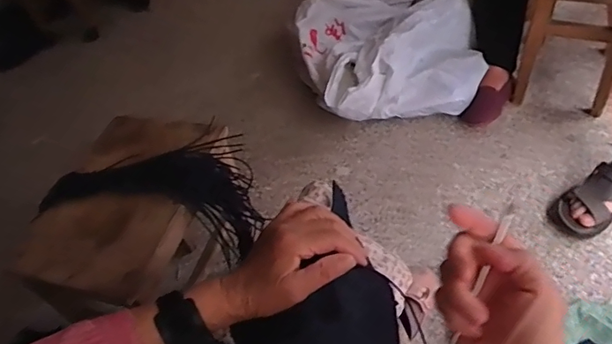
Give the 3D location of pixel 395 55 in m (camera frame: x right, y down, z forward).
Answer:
(0.225, -0.294, 1.242)

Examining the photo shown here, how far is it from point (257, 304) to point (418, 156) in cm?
90.0

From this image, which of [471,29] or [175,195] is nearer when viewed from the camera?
[175,195]

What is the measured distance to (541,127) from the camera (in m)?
1.269

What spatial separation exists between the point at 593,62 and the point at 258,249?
4.350 feet

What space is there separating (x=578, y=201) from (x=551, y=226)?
0.076 m

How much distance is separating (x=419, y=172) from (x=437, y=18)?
0.420 metres

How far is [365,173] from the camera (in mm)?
1250

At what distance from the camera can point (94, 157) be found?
2.707ft

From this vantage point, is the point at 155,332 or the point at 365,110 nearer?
the point at 155,332

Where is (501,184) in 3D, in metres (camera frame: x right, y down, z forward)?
(0.463, 0.030, 1.170)

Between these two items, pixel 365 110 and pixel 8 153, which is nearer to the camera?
pixel 365 110

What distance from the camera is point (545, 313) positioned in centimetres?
33.2

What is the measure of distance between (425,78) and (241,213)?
0.691 meters

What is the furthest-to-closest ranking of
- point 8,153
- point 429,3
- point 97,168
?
1. point 8,153
2. point 429,3
3. point 97,168

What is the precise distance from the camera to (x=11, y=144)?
1.547 metres

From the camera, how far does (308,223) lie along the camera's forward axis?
18.24 inches

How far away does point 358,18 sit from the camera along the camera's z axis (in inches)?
57.87

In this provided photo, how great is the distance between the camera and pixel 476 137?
4.199 feet

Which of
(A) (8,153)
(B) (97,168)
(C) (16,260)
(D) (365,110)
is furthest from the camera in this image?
(A) (8,153)

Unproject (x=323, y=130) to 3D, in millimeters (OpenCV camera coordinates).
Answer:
(48, -114, 1368)

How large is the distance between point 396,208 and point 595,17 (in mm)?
916

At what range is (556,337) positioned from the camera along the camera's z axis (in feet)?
1.087
